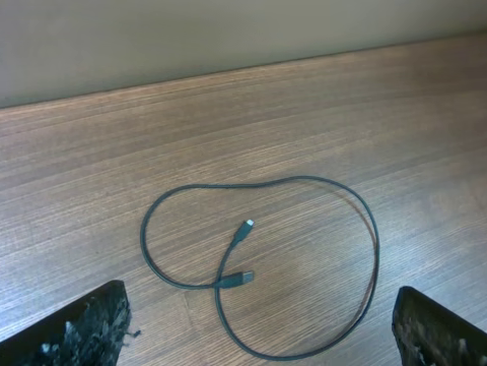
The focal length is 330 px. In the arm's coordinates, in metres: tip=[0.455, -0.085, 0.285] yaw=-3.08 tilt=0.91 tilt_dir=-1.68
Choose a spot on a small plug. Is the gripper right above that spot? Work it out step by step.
Small plug: pixel (238, 279)
Where the gripper would land: (203, 327)
Offset right in the picture ≈ 0.035 m
Offset up in the picture ≈ 0.051 m
Picture right, in the arm's axes = (cos(yaw), sin(yaw)) = (cos(-3.08), sin(-3.08)) = (-0.998, -0.062)
Picture up, in the arm's axes = (-sin(yaw), cos(yaw)) = (0.062, -0.998)
Move = offset right * picture right + offset up * picture up = 0.035 * (-0.998, -0.062) + 0.051 * (0.062, -0.998) = (-0.032, -0.053) m
Target = tip + move = (0.455, -0.085) + (-0.032, -0.053) = (0.423, -0.138) m
Length of the move = sqrt((-0.032)^2 + (-0.053)^2) = 0.062 m
Lined up (within 0.02 m)? 0.062 >= 0.02, so no
